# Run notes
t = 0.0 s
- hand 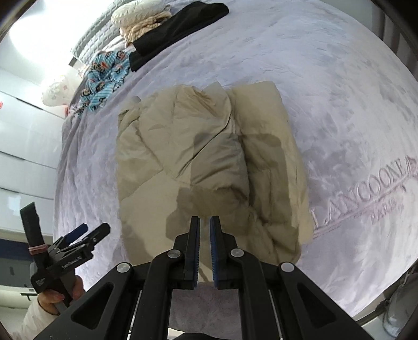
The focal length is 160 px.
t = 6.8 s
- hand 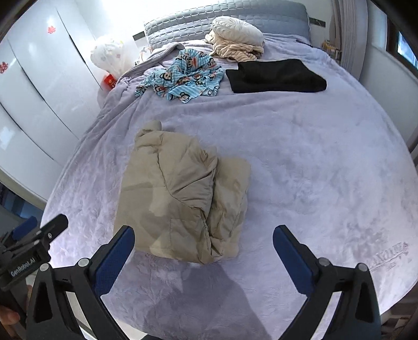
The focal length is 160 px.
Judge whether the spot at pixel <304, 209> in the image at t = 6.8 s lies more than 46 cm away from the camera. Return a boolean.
False
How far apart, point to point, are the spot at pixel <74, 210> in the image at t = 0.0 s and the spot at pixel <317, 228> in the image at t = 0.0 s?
~79.8 cm
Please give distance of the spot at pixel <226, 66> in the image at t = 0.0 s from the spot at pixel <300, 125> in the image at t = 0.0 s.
~25.2 cm
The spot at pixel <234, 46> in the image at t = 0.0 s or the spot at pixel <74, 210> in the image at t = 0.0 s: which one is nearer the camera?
The spot at pixel <234, 46> in the image at t = 0.0 s
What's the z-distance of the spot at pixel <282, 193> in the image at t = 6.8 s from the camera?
~37.4 cm
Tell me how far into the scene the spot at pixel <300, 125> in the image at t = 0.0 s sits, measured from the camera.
~23.9 cm
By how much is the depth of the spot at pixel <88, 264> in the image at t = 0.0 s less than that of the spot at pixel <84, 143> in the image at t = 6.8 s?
22.4 cm
